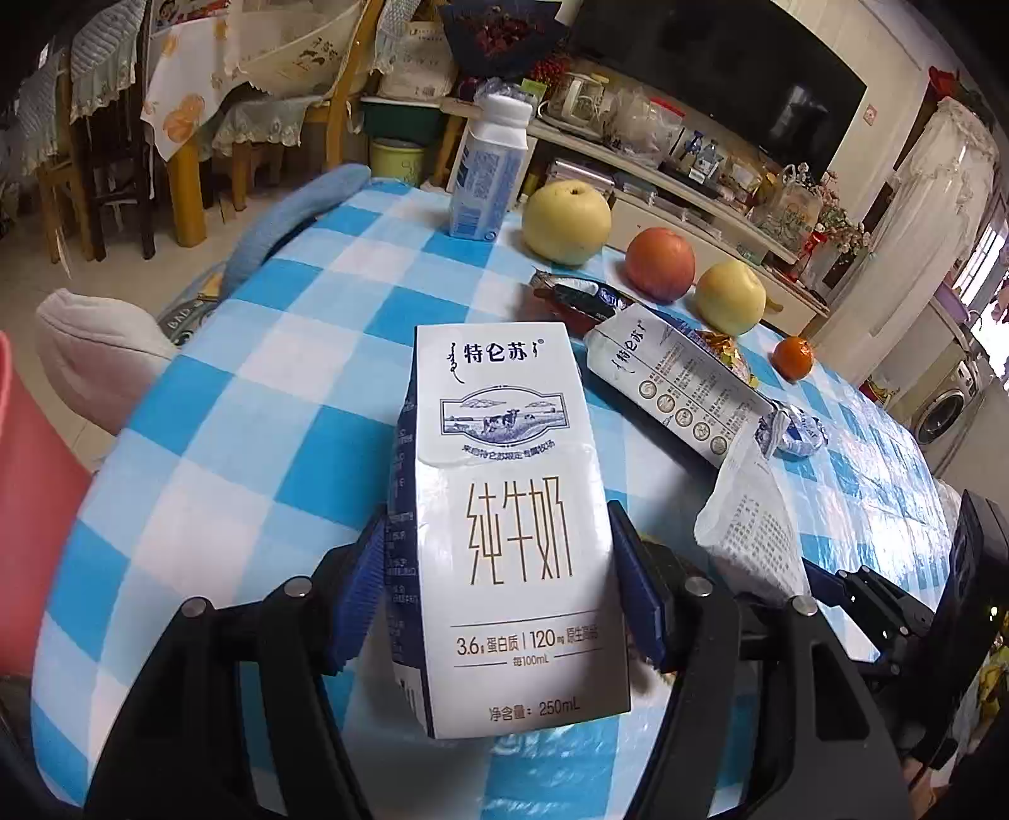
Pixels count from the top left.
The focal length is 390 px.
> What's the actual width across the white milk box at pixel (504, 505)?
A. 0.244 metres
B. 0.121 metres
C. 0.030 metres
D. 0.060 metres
D. 0.060 metres
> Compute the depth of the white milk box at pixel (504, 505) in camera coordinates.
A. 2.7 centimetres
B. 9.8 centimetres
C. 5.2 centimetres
B. 9.8 centimetres
